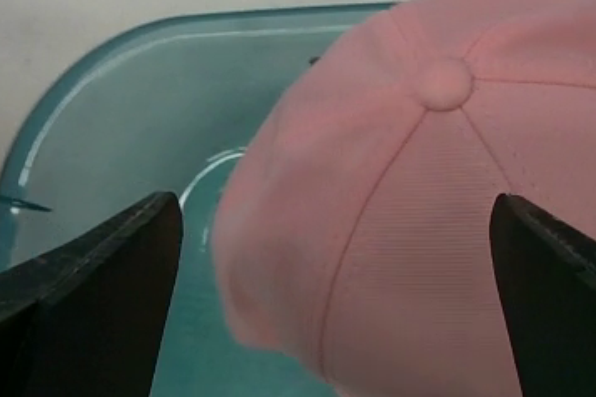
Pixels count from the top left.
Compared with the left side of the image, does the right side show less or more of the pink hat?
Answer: More.
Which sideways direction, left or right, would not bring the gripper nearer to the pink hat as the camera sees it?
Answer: Left.
